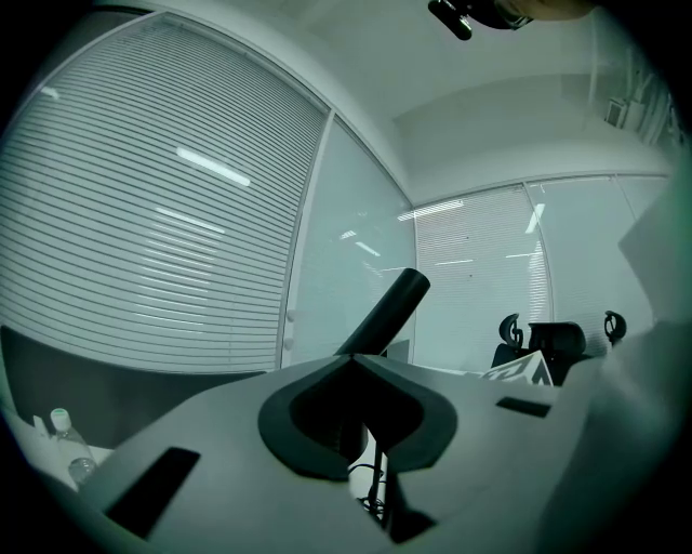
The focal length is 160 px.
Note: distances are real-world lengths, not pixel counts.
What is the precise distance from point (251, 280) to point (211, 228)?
190mm

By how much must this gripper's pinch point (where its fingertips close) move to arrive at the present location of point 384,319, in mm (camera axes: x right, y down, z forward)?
(32, -6, 59)

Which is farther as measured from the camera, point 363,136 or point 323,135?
point 363,136

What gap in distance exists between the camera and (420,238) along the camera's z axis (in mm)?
1503

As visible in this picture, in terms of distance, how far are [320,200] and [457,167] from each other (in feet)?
5.230

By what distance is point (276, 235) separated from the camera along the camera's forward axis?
1.723 ft

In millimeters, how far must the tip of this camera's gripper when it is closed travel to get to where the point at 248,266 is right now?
463

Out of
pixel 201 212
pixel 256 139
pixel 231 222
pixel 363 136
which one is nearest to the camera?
pixel 201 212

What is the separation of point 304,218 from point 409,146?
6.575ft

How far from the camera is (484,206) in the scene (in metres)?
1.136

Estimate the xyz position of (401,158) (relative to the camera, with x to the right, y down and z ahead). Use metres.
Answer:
(0.610, -1.314, 1.548)

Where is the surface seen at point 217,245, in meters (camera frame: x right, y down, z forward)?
(-0.360, -0.085, 0.382)

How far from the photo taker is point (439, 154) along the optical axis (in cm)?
141.7

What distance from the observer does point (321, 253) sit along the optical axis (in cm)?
64.7

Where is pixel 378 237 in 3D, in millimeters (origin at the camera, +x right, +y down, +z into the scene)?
(201, -242, 1005)

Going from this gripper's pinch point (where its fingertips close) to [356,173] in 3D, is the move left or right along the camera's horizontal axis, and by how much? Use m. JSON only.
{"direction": "right", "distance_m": 0.047}

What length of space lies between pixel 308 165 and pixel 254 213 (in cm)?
36.6

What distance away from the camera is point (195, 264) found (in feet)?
1.093

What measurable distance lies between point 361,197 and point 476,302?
3.873ft

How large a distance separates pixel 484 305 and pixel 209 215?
167.2 centimetres

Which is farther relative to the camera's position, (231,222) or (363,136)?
(363,136)

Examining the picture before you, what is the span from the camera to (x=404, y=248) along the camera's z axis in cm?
132.3

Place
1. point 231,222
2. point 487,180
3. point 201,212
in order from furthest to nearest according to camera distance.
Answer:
point 487,180
point 231,222
point 201,212

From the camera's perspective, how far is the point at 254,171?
0.462 meters

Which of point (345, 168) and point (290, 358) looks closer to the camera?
point (290, 358)

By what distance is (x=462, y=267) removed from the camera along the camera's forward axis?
1214mm

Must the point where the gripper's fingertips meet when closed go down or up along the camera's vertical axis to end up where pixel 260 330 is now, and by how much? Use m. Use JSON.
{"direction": "down", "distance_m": 0.117}
